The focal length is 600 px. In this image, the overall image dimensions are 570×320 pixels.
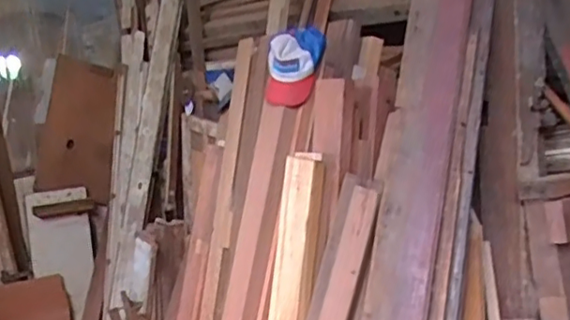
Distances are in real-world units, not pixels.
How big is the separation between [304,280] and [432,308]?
1.159 feet

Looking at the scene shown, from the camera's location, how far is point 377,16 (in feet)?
8.839

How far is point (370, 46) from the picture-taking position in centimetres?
204.8

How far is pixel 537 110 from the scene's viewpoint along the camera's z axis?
1.963 metres

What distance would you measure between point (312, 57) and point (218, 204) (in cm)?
63.6

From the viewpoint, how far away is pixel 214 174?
6.965 feet

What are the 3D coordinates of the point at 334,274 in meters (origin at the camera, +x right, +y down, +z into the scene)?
(0.133, 0.310, 1.629)

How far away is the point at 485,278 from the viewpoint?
1724 mm

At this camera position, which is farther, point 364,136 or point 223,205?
point 223,205

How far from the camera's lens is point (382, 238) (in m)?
1.594

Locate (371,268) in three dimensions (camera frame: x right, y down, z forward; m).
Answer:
(0.231, 0.289, 1.608)

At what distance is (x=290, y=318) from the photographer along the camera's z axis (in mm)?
1691

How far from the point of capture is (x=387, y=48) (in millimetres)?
2387

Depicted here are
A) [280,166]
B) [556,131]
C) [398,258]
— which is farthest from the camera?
[556,131]

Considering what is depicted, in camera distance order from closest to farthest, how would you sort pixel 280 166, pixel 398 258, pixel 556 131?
1. pixel 398 258
2. pixel 280 166
3. pixel 556 131

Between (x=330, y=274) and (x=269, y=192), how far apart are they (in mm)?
292

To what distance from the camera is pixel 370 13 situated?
2.687 metres

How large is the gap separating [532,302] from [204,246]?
1.097 meters

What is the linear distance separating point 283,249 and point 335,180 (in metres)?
0.253

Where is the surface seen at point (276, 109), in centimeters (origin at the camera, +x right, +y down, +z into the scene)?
(-2.7, -15.4, 184.9)

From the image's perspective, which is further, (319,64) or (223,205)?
(223,205)

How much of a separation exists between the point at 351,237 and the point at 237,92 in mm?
780

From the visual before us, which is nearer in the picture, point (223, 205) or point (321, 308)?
point (321, 308)
